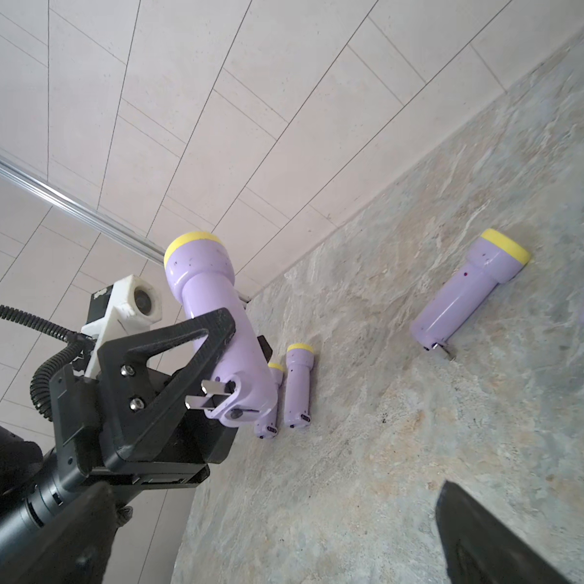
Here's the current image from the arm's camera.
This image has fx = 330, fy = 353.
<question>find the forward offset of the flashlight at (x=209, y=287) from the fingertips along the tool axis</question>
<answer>14.4 centimetres</answer>
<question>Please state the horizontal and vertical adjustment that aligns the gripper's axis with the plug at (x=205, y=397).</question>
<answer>left 3.8 centimetres, then down 3.5 centimetres</answer>
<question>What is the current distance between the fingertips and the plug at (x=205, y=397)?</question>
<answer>9.5 centimetres</answer>
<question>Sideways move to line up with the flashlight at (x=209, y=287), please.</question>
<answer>left 4.4 centimetres</answer>
